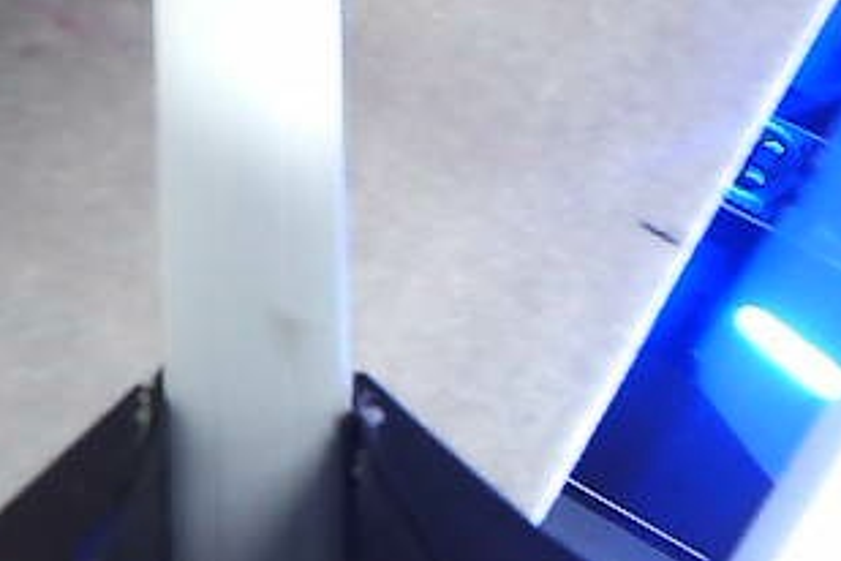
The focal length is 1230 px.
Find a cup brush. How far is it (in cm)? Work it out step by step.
Location: (240, 58)
Edges: (160, 167), (345, 164)
Size in pixels = √((345 - 160)² + (167 - 164)²) = 185 px
Physical size ≈ 1.7 cm
Distance = focal length × physical size / size in pixels = 1230 × 1.7 / 185 = 11.3 cm
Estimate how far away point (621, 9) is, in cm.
27.3
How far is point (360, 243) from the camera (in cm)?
28.0
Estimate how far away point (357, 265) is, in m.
0.279
